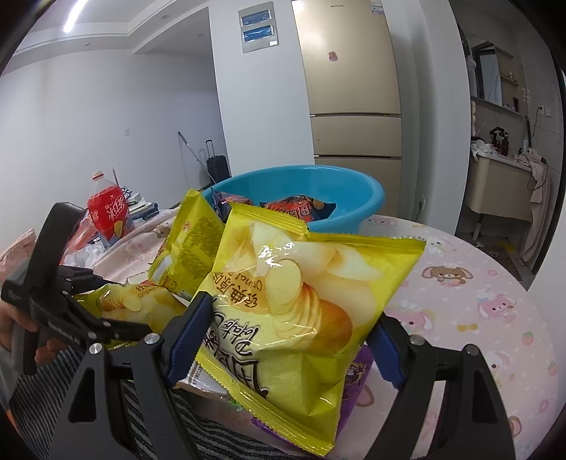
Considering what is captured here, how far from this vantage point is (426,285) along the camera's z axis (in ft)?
0.849

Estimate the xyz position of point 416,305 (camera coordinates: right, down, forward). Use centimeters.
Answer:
(17.4, 9.0, 23.3)

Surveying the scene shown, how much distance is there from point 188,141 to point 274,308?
344.8cm

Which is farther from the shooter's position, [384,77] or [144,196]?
[144,196]

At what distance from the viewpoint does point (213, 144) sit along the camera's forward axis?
3372mm

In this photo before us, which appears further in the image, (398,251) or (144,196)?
(144,196)

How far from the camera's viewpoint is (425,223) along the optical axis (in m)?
1.290

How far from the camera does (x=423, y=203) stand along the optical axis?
4.398ft

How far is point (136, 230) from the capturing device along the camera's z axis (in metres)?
0.427

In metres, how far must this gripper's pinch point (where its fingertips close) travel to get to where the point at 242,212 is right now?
0.058

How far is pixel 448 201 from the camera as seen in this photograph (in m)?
1.093

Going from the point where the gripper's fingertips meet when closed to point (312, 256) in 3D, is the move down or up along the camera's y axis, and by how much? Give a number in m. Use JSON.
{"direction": "up", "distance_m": 0.028}

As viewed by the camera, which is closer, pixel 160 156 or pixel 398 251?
pixel 398 251

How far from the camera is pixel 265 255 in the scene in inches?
4.28

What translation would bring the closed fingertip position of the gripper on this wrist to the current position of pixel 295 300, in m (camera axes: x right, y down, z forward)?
(0.004, -0.009, -0.039)

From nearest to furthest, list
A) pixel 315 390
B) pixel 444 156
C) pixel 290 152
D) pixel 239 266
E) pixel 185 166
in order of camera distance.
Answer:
pixel 315 390, pixel 239 266, pixel 444 156, pixel 290 152, pixel 185 166

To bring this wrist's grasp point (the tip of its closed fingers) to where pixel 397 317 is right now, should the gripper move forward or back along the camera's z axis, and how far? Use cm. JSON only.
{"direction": "forward", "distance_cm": 9.6}

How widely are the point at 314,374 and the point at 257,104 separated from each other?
1.949 m

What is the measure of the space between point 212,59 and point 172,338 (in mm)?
4352

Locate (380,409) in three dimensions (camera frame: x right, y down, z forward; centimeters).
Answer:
(8.9, 15.7, 13.6)

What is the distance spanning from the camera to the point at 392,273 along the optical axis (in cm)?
8.5

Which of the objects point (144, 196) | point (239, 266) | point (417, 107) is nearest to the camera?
point (239, 266)

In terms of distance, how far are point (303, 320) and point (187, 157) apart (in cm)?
342.0

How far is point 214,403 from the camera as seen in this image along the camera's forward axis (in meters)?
0.160

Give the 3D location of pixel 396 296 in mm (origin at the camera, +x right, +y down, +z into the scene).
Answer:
(151, 80, 254)

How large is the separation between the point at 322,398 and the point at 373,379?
0.129 meters

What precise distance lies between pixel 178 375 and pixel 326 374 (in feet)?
0.201
